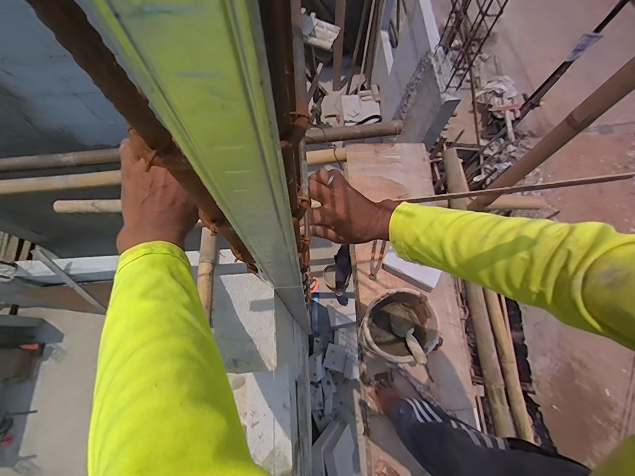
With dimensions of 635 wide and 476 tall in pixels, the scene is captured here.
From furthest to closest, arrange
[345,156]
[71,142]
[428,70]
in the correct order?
[428,70], [71,142], [345,156]

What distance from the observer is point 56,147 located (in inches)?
64.22

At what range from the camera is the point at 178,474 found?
13.7cm

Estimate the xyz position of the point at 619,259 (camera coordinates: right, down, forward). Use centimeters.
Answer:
(25.4, 1.8, 24.8)

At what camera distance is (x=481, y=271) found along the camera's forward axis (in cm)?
35.1

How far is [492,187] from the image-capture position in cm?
110.7

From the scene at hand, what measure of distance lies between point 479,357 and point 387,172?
0.848 meters

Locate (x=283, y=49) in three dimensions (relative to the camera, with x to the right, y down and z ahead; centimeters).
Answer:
(-1.3, -7.0, 11.0)

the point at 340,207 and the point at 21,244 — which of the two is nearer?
the point at 340,207

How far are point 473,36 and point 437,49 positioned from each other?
41.9 cm

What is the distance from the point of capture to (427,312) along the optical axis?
103.5cm

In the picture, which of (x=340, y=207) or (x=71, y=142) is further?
(x=71, y=142)

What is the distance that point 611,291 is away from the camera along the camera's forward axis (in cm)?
24.2

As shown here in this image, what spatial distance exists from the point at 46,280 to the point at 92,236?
30.1 cm

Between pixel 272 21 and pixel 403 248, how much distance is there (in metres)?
0.355

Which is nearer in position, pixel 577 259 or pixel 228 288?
pixel 577 259

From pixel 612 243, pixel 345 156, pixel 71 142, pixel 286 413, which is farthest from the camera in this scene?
pixel 71 142

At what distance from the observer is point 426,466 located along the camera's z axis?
83.3 cm

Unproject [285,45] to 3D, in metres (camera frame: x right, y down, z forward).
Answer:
(-0.012, -0.071, 0.109)

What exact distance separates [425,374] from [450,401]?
120 millimetres

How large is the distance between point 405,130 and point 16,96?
2.437 metres

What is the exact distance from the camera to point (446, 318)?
114.6cm

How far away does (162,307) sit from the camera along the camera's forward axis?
0.223 meters
